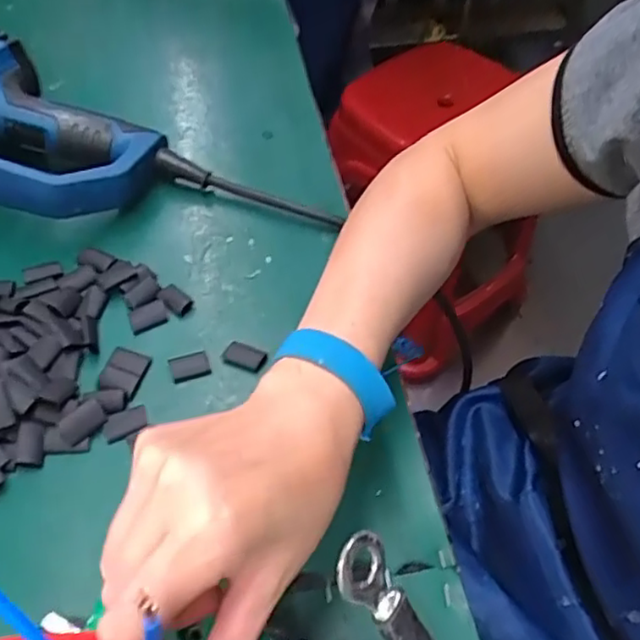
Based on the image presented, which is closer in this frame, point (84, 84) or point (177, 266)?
point (177, 266)

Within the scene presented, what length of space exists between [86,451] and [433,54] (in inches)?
38.54

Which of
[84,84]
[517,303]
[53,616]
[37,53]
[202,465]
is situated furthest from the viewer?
[517,303]

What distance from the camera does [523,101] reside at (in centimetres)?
37.0

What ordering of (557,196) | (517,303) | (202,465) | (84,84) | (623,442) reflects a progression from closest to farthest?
(202,465) → (623,442) → (557,196) → (84,84) → (517,303)

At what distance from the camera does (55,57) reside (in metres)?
0.750

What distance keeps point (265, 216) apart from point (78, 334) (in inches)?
6.32

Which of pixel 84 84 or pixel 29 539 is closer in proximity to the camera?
pixel 29 539

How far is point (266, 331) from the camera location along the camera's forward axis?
0.410 meters

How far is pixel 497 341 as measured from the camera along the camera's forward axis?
1405 mm

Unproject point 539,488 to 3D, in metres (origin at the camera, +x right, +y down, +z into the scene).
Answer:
(0.143, 0.110, 0.416)

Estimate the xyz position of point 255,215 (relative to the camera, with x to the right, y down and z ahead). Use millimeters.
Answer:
(-48, -78, 477)

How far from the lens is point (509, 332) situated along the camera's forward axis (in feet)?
4.623

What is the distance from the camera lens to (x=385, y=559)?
0.330m

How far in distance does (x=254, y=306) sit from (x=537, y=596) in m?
0.250

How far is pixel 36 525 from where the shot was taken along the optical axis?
33.7 centimetres

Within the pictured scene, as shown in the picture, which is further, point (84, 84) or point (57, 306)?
point (84, 84)

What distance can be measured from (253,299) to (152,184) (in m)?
0.128

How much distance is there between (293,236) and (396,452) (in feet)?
0.589

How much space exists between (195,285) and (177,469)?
22.6cm

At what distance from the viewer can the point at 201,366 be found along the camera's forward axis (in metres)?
0.396

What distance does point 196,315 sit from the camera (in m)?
0.421

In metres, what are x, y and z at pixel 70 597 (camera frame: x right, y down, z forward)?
(-0.123, 0.137, 0.316)
